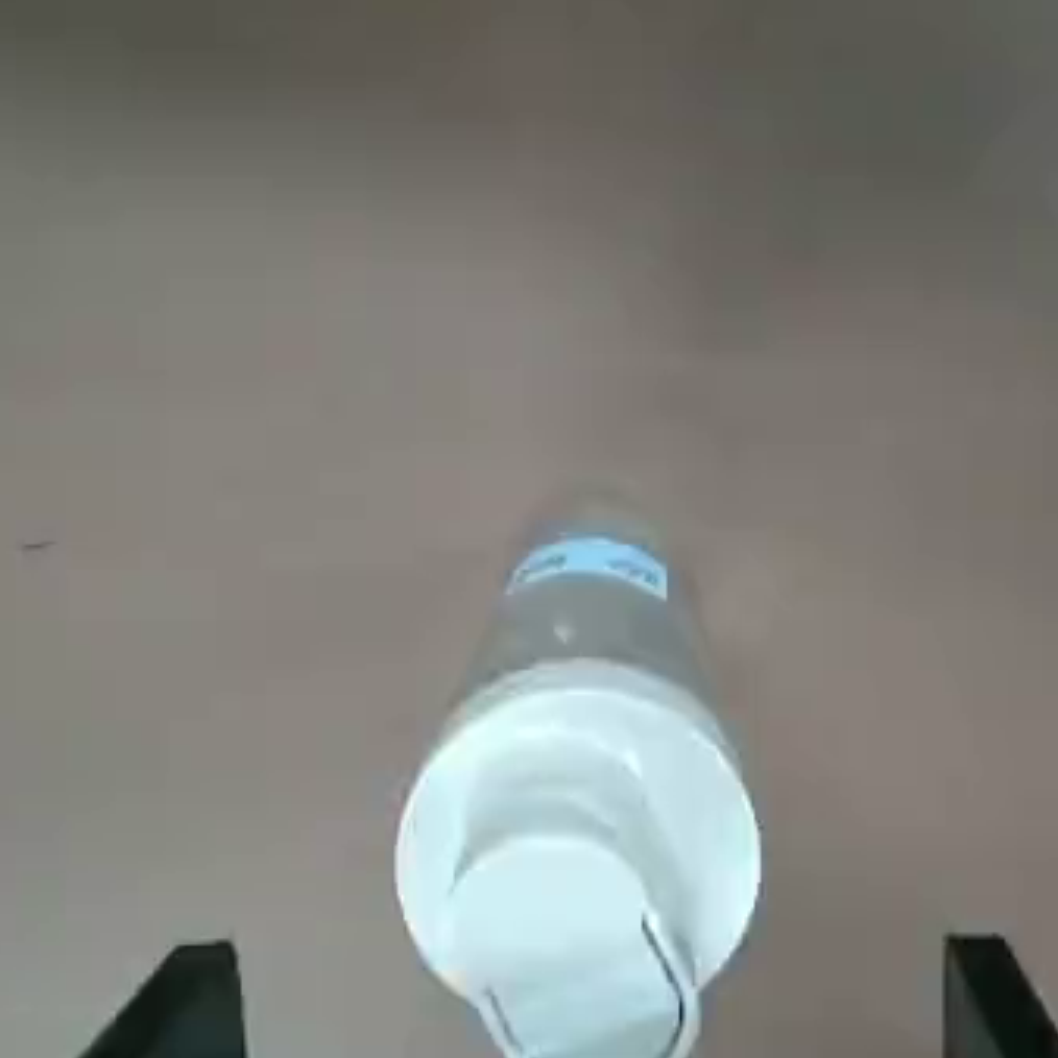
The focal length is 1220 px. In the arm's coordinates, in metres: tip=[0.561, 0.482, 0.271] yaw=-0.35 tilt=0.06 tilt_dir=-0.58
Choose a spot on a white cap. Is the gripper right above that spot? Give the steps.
White cap: at (580, 824)
Where the gripper would land: (604, 919)
Offset right in the picture ~ -0.002 m
Offset up in the picture ~ 0.012 m
Picture right, in the arm's axes = (cos(yaw), sin(yaw)) = (cos(-0.35), sin(-0.35)) = (0.939, -0.343)
Picture up, in the arm's axes = (-sin(yaw), cos(yaw)) = (0.343, 0.939)
Move = offset right * picture right + offset up * picture up = -0.002 * (0.939, -0.343) + 0.012 * (0.343, 0.939) = (0.002, 0.012) m
New position = tip + move = (0.561, 0.482) + (0.002, 0.012) = (0.563, 0.494) m
Length of the move = sqrt(0.002**2 + 0.012**2) = 0.012 m
Lined up (within 0.02 m)? 0.012 < 0.02, so yes
